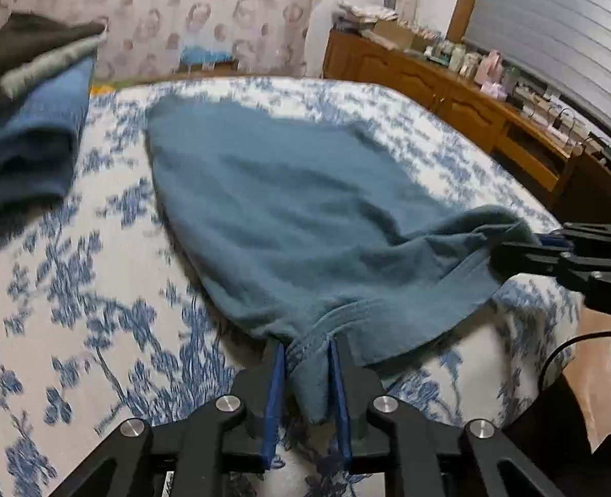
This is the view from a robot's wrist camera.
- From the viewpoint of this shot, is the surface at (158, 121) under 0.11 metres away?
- No
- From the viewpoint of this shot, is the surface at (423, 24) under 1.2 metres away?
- No
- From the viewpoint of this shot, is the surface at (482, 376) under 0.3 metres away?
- Yes
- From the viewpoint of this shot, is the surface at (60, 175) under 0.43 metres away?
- Yes
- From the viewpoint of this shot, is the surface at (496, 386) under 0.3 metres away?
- Yes
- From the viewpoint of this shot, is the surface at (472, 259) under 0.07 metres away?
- No
